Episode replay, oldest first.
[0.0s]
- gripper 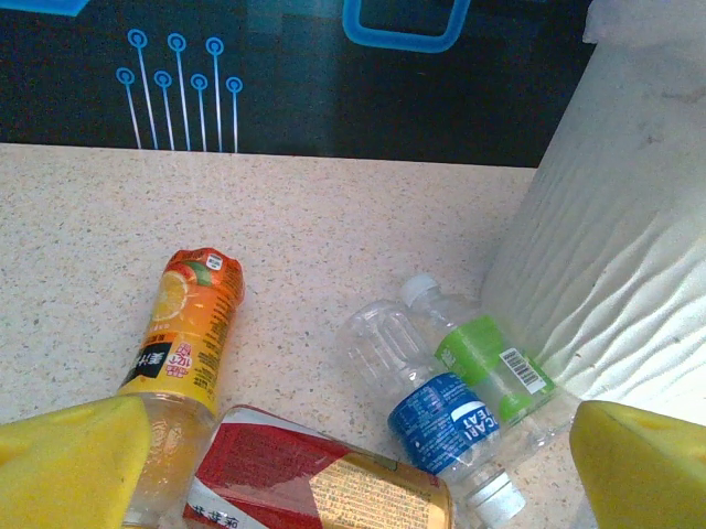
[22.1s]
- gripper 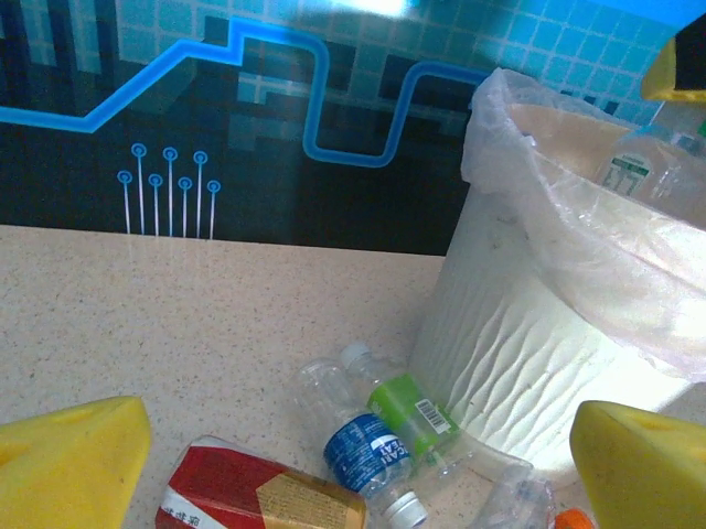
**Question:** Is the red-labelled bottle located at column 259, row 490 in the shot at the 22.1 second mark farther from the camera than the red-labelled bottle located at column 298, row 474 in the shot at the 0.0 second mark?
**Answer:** Yes

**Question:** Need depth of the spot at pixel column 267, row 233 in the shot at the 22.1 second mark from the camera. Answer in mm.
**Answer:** Approximately 642 millimeters

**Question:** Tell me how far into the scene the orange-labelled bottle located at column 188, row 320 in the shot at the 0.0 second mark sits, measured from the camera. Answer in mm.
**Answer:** Approximately 287 millimeters

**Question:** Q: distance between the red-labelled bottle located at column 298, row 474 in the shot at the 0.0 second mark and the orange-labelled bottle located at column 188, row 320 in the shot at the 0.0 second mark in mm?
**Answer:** Approximately 125 millimeters

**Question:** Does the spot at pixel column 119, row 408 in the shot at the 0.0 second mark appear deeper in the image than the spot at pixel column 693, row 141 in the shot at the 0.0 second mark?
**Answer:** No

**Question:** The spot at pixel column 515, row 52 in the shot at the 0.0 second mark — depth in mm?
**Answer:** Approximately 495 millimeters

